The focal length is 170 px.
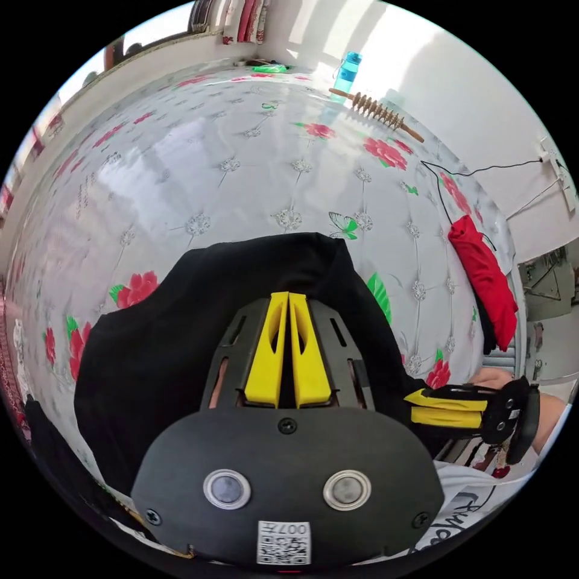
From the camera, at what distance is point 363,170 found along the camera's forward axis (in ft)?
0.81

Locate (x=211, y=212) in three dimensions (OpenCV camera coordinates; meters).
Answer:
(-0.099, -0.102, 0.184)

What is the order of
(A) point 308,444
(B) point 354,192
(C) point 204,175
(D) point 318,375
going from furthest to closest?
1. (B) point 354,192
2. (C) point 204,175
3. (D) point 318,375
4. (A) point 308,444

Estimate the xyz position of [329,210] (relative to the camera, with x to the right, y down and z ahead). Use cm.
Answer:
(5.3, -11.4, 21.2)

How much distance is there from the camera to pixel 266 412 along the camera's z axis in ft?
0.16

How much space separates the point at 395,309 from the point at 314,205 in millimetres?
178

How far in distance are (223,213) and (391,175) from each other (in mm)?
333

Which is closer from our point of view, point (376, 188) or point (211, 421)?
point (211, 421)

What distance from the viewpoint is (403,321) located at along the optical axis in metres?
0.20

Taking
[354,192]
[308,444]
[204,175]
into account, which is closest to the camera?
[308,444]

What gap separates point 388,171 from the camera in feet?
0.86

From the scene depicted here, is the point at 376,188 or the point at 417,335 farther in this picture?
the point at 376,188

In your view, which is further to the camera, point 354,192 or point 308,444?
point 354,192

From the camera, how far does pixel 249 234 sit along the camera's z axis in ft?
0.61

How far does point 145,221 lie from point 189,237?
3.32 inches

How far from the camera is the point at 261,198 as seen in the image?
0.653 feet

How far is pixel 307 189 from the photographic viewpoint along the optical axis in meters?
0.21

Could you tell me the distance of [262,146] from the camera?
0.722 feet

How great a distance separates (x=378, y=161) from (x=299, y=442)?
0.44 m

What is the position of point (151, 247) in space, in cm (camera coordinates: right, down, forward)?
(-17.4, -5.8, 16.3)

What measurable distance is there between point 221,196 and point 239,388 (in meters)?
0.22

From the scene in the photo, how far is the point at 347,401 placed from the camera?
5.7cm

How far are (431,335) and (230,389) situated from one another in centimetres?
28.7
